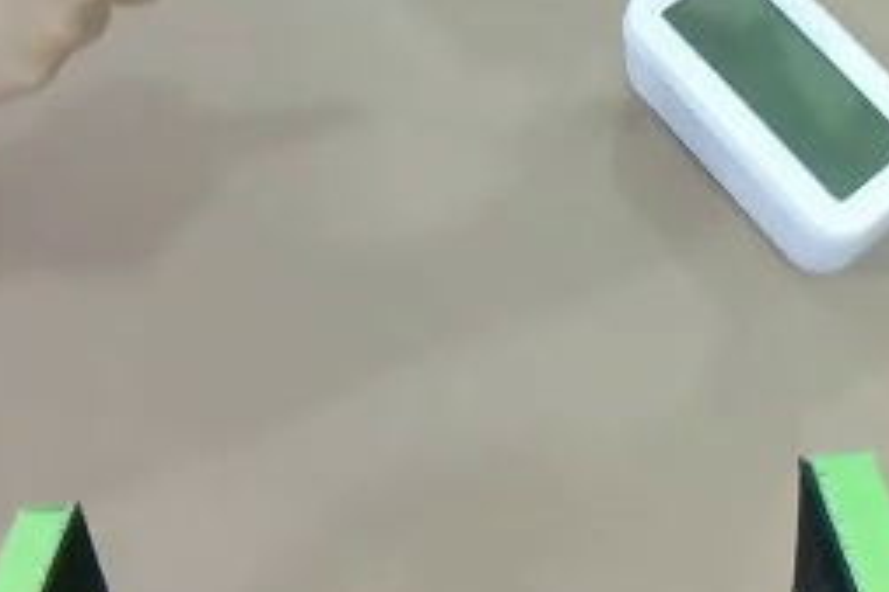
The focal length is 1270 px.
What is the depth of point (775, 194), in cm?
47.8
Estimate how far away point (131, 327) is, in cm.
52.8
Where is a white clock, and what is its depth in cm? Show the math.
Location: (792, 117)
Edge pixels: (705, 164), (846, 33)
Span in pixels = √((846 − 705)² + (164 − 33)²) = 192 px
True span ≈ 7.9 cm
Distance = focal length × true span ÷ span in pixels = 1270 × 7.9 ÷ 192 = 52.3 cm
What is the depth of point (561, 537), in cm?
47.3
